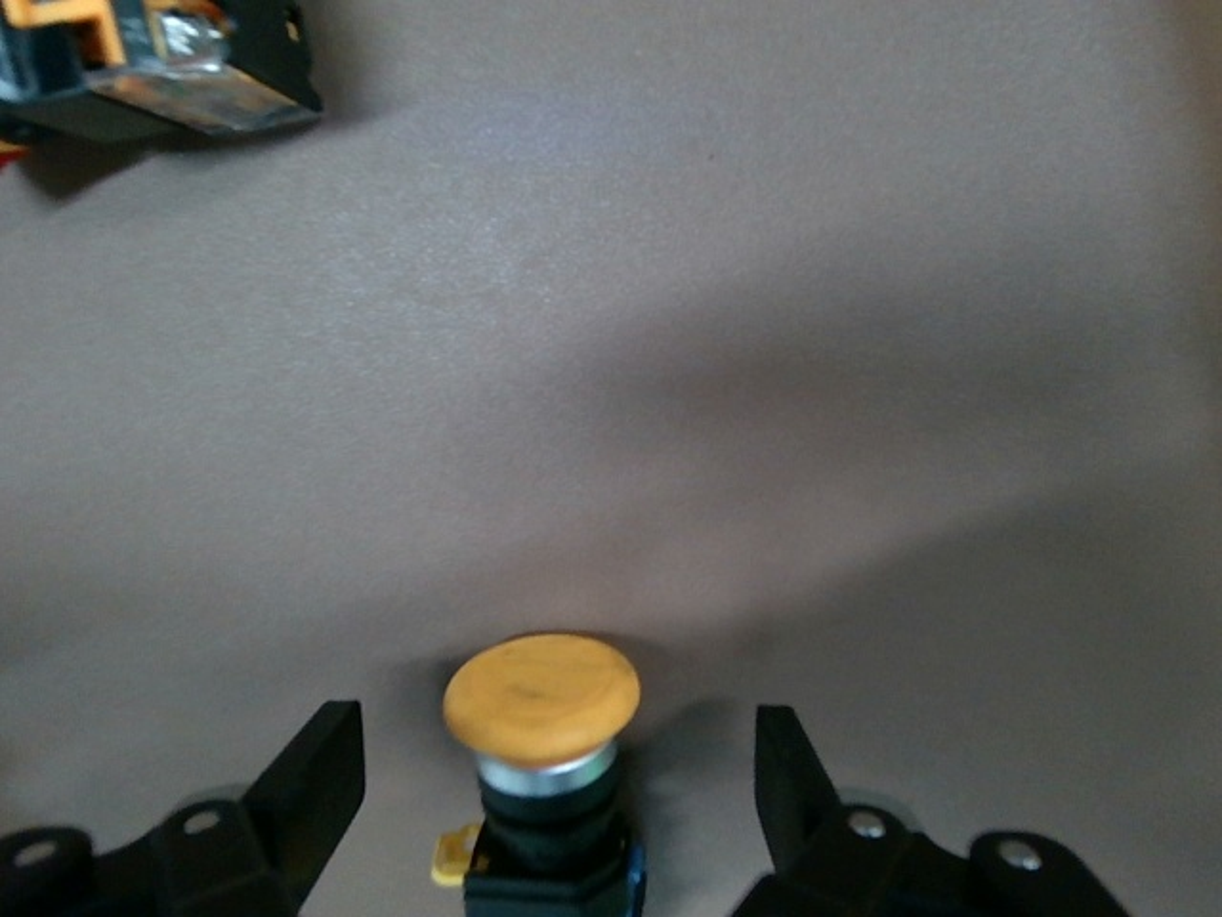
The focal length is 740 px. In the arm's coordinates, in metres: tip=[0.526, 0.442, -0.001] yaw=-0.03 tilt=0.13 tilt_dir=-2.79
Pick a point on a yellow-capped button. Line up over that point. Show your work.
Yellow-capped button: pixel (545, 709)
Where the gripper would land: (567, 730)
Offset right in the image ≈ 0.000 m
Offset up in the image ≈ 0.016 m
Image right, in the arm's axes = (cos(yaw), sin(yaw)) = (cos(-0.03), sin(-0.03)) = (1.000, -0.030)
Image up, in the arm's axes = (-sin(yaw), cos(yaw)) = (0.030, 1.000)
Move = offset right * image right + offset up * image up = 0.000 * (1.000, -0.030) + 0.016 * (0.030, 1.000) = (0.000, 0.016) m
Goal = tip + move = (0.526, 0.442) + (0.000, 0.016) = (0.526, 0.458) m
Length of the move = sqrt(0.000^2 + 0.016^2) = 0.016 m
Lined up before moving (within 0.02 m)? 0.016 < 0.02, so yes
